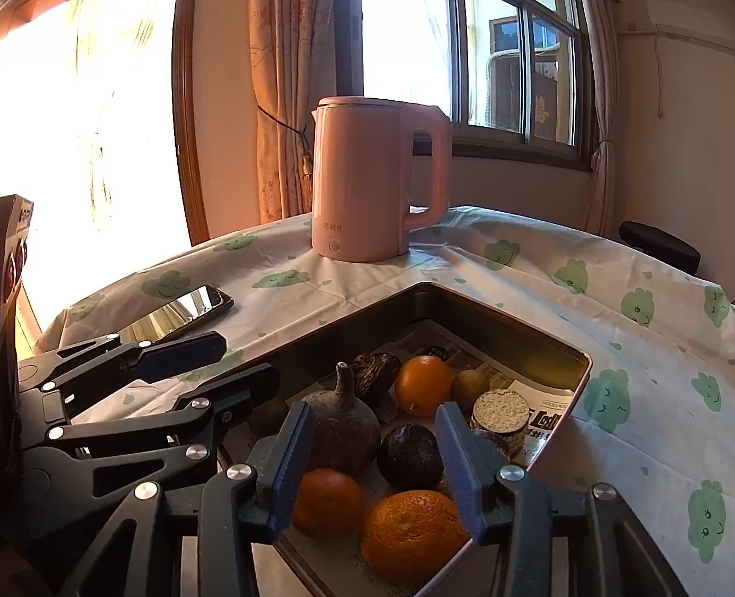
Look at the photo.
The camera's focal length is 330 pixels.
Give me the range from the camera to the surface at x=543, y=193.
163.3 centimeters.
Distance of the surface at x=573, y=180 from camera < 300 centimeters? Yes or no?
Yes.
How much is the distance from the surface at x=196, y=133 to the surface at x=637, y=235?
218.6 centimeters.
